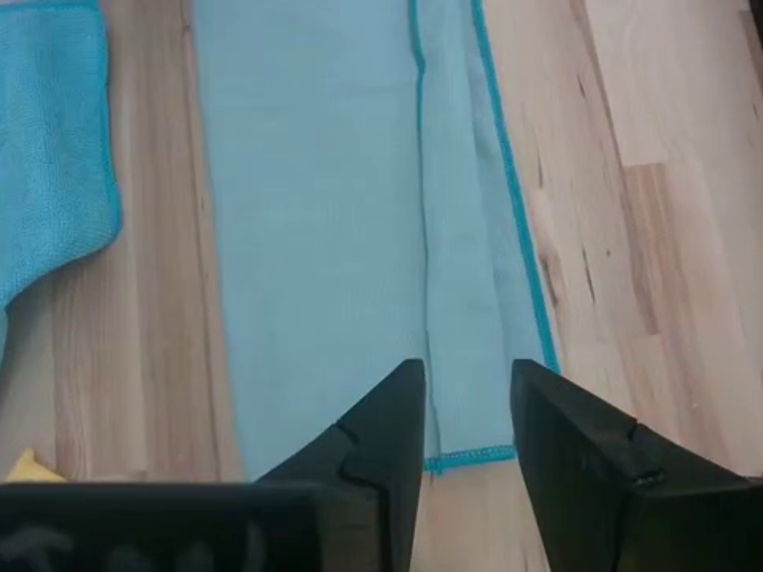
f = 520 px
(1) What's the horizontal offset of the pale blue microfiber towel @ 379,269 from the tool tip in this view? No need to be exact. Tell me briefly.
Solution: Probably 31 mm to the left.
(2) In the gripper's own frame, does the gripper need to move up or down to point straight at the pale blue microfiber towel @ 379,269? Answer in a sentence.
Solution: You'd move down.
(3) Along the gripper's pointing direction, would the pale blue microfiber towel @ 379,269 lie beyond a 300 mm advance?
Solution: No.
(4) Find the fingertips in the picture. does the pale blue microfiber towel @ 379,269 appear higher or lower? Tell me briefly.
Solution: In the picture, the pale blue microfiber towel @ 379,269 appears higher than the fingertips.
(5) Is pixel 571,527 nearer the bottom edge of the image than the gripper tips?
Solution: Yes.
